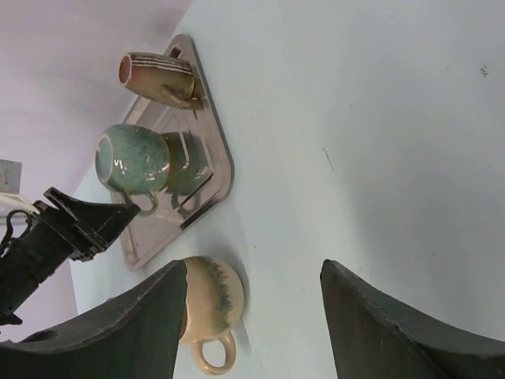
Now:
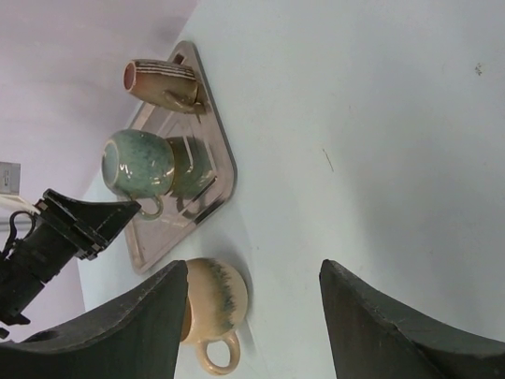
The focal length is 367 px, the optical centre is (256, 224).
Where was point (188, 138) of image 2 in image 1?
[184, 133]
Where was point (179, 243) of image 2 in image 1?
[174, 241]
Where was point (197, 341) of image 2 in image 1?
[193, 340]
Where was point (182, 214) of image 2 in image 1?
[177, 211]
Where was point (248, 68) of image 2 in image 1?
[247, 64]
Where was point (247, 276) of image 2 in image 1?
[243, 275]
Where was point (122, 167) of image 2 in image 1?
[117, 163]
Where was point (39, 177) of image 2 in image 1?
[32, 170]
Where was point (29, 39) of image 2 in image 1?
[21, 29]
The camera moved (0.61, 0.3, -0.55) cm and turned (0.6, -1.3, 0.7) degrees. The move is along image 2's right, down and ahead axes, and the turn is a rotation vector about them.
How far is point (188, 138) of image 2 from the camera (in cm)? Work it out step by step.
In image 1: (184, 133)
Lens distortion: small
Corrected for the turn = (184, 133) rotated by (-0.6, 1.3, -0.7) degrees = (192, 138)
Shift in x = 192 − 188 = 4 px, too small to triangulate
Depth by eye ≈ 54.2 cm
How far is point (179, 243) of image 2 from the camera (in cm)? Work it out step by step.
In image 1: (174, 241)
Lens distortion: small
Corrected for the turn = (174, 241) rotated by (-0.6, 1.3, -0.7) degrees = (183, 246)
Shift in x = 183 − 179 = 4 px, too small to triangulate
Depth by eye ≈ 57.7 cm
